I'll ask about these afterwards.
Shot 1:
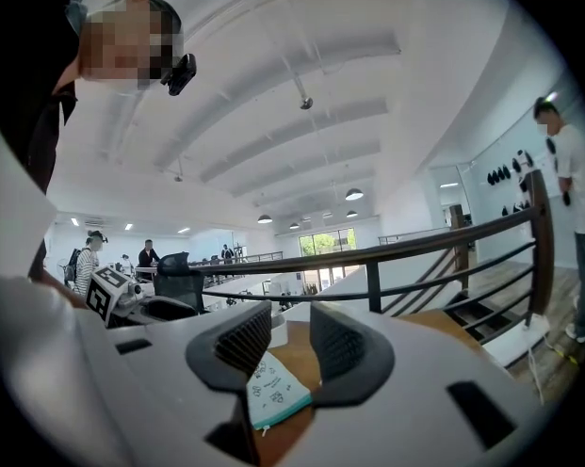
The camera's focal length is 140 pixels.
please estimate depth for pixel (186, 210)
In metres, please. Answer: It's about 3.99 meters away.
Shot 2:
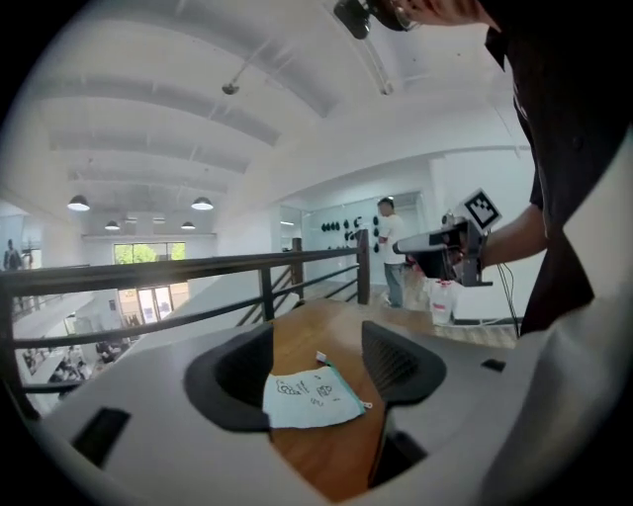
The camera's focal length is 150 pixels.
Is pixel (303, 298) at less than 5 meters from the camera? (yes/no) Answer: Yes
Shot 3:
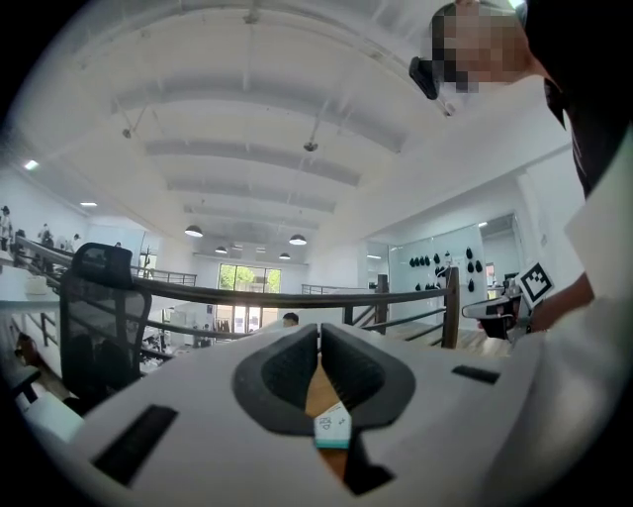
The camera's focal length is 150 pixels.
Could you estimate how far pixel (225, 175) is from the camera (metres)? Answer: Its depth is about 3.46 meters.
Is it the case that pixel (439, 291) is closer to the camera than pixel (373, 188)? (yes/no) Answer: Yes
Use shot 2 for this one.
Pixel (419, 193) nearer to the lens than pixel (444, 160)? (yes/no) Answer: No
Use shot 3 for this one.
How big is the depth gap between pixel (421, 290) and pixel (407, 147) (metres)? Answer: Looks like 1.39 meters.
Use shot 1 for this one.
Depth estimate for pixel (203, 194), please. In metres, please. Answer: Roughly 4.41 meters from the viewpoint.
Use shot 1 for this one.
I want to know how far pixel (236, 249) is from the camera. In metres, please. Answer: I'd say 5.26 meters.
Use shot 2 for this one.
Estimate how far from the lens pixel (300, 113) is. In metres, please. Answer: About 2.28 meters.
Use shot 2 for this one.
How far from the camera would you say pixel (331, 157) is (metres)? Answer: Close to 2.24 meters.
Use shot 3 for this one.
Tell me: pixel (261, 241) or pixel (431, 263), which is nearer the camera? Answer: Pixel (431, 263) sits closer.
